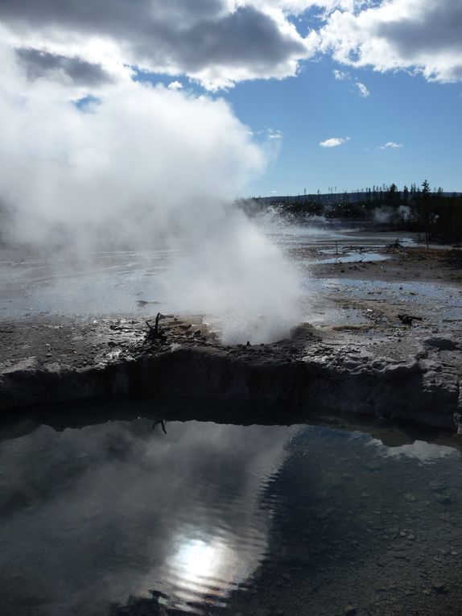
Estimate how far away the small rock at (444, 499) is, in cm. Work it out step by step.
Opposite edges: (435, 499), (452, 500)
Physical span ~ 14.5 cm
Span in pixels = sqrt((452 - 435)**2 + (500 - 499)**2) = 17 px
Focal length ~ 460 px
Distance = focal length * physical span / span in pixels = 460 * 14.5 / 17 = 392.4 cm
